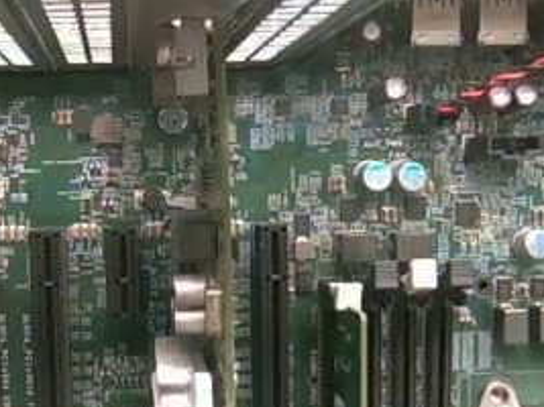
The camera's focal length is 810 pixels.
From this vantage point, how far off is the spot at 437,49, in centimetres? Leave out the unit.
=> 23.1
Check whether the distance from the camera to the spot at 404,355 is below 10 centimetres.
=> No
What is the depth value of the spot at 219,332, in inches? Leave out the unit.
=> 6.6
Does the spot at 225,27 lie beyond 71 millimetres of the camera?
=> Yes
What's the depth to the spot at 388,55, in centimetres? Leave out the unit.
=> 23.1
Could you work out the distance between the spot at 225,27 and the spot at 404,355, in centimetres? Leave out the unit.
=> 11.7
